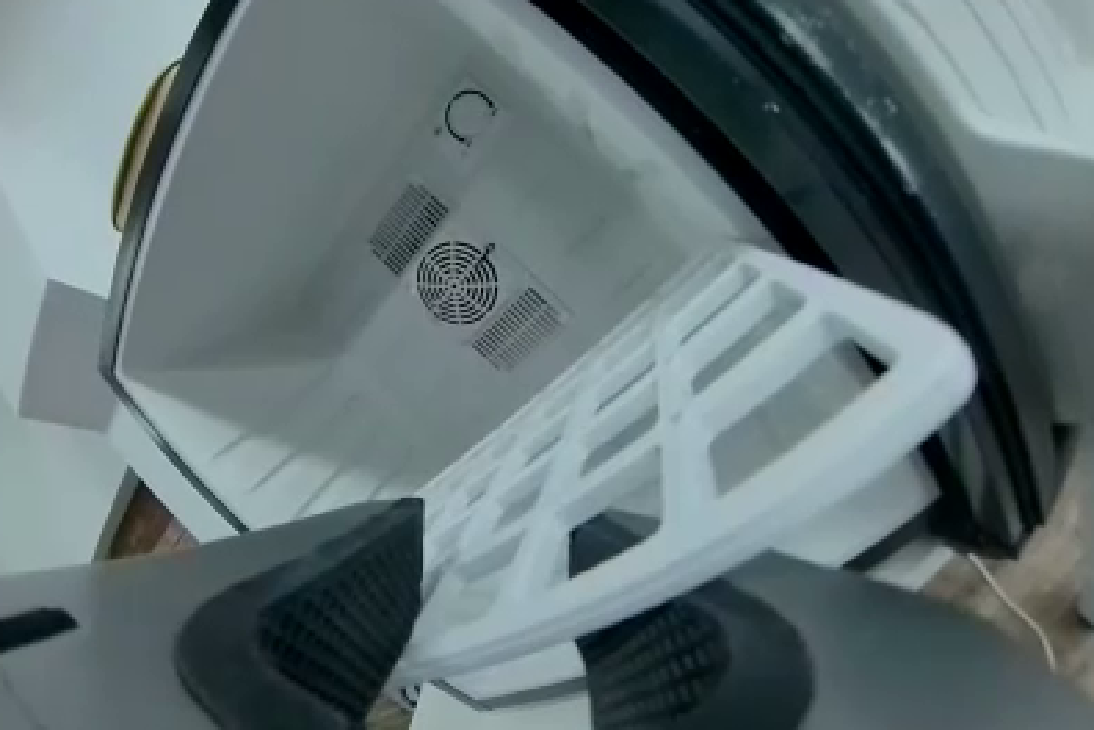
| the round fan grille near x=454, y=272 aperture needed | 77 mm. |
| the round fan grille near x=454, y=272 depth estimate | 380 mm. |
